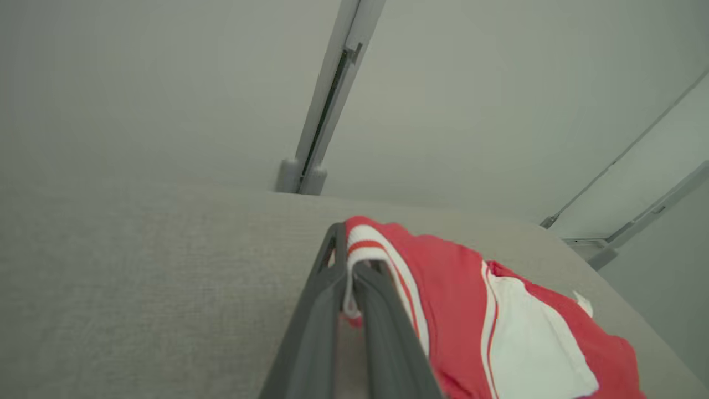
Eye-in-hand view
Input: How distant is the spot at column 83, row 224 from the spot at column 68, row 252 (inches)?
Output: 1.1
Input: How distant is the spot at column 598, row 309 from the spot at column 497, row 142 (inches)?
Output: 18.8
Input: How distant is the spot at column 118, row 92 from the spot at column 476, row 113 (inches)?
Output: 28.0
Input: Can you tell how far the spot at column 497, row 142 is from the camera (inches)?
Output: 28.5
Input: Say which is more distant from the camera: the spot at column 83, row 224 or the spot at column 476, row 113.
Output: spot at column 476, row 113
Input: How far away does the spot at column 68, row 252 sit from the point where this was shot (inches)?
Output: 6.4
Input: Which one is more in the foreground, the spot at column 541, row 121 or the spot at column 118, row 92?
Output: spot at column 118, row 92
